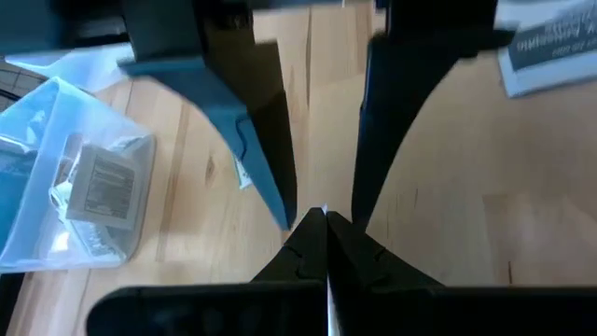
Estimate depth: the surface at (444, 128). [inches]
Its depth is about 5.7 in.
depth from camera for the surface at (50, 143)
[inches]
Approximately 7.9 in.
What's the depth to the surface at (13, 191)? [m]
It's 0.319 m away.
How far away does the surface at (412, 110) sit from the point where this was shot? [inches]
Roughly 3.2 in.
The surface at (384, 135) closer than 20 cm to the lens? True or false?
True
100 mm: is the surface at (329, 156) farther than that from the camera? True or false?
True
